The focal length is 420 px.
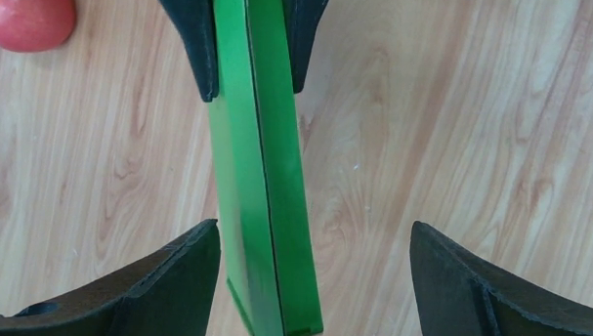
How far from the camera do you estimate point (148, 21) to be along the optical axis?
14.07 inches

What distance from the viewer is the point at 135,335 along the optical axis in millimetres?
80

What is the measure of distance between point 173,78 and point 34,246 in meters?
0.24

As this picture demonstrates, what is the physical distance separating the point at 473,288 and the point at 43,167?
1.468 feet

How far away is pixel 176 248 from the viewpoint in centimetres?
11.4

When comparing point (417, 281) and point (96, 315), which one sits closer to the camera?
point (96, 315)

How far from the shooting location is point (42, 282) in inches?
16.90

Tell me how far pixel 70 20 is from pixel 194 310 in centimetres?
36.7

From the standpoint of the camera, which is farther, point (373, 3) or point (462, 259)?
point (373, 3)

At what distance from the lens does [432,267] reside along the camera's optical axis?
0.12m

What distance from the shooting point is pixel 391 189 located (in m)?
0.25

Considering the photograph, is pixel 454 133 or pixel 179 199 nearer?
pixel 454 133

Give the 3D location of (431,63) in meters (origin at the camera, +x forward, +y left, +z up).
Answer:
(0.243, -0.078, 0.060)

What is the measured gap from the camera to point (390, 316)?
0.831 ft

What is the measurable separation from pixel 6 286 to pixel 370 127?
43.8cm

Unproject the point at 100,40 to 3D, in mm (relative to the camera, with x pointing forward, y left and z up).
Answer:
(387, 174, 113)

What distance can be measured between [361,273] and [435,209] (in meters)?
0.06

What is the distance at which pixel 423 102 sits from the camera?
0.24m

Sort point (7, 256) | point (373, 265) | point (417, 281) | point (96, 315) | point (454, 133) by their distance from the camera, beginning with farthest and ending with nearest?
point (7, 256)
point (373, 265)
point (454, 133)
point (417, 281)
point (96, 315)

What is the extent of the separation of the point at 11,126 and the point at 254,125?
44.6 centimetres

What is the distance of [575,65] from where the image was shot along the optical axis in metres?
0.21

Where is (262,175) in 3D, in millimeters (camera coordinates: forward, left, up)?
(113, 9, -2)

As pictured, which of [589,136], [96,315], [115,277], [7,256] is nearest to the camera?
[96,315]
